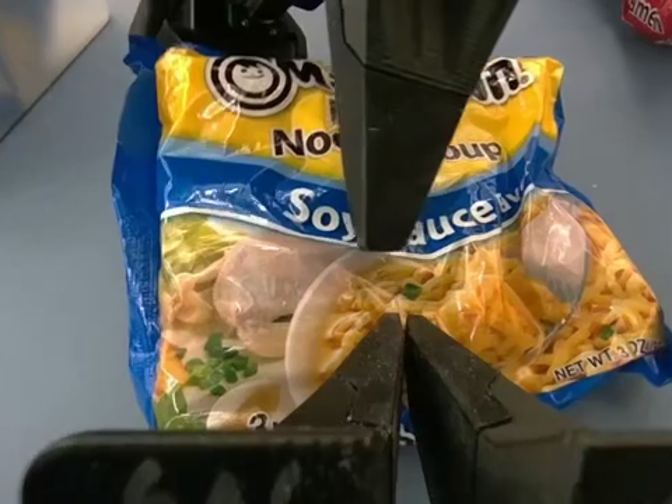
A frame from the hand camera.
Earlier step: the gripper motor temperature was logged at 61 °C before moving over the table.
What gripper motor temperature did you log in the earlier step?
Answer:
The gripper motor temperature was logged at 61 °C.
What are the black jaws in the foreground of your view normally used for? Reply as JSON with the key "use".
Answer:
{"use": "gripping and picking up objects"}
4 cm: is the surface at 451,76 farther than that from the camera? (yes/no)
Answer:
yes
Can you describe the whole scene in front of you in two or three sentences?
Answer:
A blue and yellow packet of soy sauce flavored ramen noodles lies on a plain grey-blue surface, with my black gripper fingers in front of it. Part of a red packet shows in the top right corner, and the edge of a pale object is visible in the top left.
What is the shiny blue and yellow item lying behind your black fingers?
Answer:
A packet of ramen noodles
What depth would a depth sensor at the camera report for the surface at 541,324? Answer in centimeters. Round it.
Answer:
approx. 12 cm
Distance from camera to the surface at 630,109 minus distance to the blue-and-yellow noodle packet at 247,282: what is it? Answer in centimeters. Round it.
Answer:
approx. 12 cm
